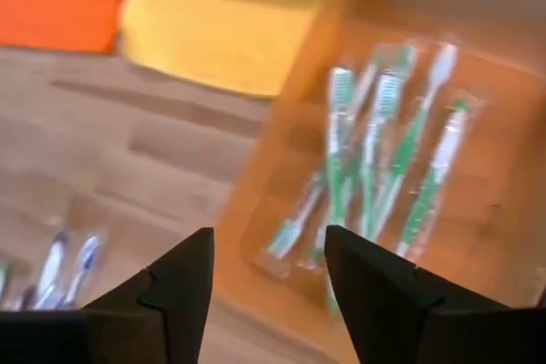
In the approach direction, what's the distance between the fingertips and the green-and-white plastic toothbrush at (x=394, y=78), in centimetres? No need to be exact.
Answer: around 16 centimetres
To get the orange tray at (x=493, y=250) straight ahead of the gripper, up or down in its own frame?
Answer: down
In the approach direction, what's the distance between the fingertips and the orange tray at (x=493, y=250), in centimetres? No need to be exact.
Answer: around 11 centimetres
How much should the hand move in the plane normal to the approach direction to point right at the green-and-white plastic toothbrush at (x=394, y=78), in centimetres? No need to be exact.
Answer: right 10 centimetres, then up 4 centimetres
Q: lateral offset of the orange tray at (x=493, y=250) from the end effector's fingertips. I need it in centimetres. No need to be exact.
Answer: right 18 centimetres
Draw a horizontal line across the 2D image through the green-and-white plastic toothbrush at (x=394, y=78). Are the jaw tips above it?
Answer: no
